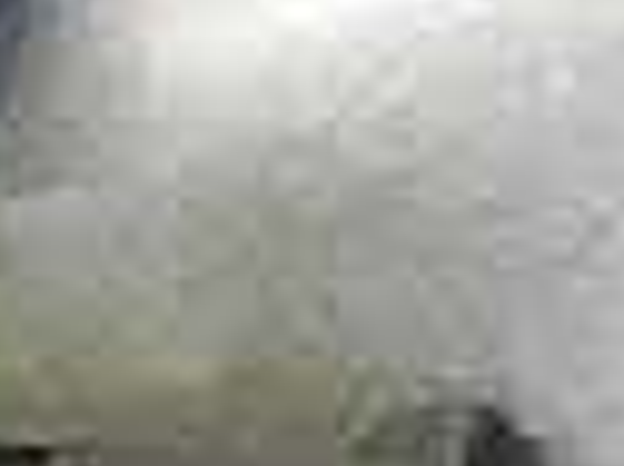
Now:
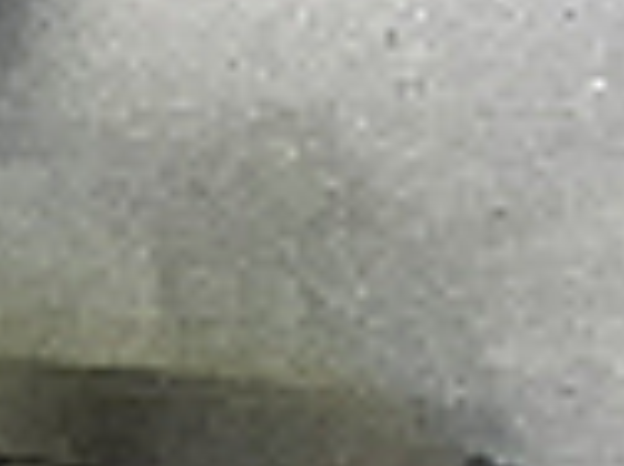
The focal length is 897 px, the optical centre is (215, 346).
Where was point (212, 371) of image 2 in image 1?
[236, 384]
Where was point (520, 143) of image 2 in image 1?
[501, 143]
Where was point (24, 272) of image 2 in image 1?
[53, 316]
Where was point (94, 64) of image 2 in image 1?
[116, 120]
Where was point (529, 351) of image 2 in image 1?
[530, 324]
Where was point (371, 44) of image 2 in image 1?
[364, 75]
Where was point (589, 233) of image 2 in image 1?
[571, 211]
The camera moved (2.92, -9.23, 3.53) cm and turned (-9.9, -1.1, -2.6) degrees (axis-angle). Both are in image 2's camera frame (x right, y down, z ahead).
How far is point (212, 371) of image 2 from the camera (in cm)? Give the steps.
In image 1: (236, 384)
Lens distortion: small
Without the rotation = (236, 384) rotated by (9.9, 1.1, 2.6) degrees = (255, 230)
Parallax in y = 230 - 371 = -141 px
Pixels from centre = 230 - 346 = -116 px
Depth = (focal length * move down - pixels from centre * move ahead) / parallax = (897 * (-9.23) - (-116) * 3.53) / (-141) = (-8279.31 - (-409.48)) / (-141) = -7869.83 / (-141) = 55.8 cm
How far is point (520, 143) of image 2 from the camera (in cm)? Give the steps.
In image 1: (501, 143)
Lens distortion: small
Without the rotation = (501, 143) rotated by (9.9, 1.1, 2.6) degrees = (550, -15)
Parallax in y = -15 - 143 = -158 px
Pixels from centre = -15 - 346 = -361 px
Depth = (focal length * move down - pixels from centre * move ahead) / parallax = (897 * (-9.23) - (-361) * 3.53) / (-158) = (-8279.31 - (-1274.33)) / (-158) = -7004.98 / (-158) = 44.3 cm
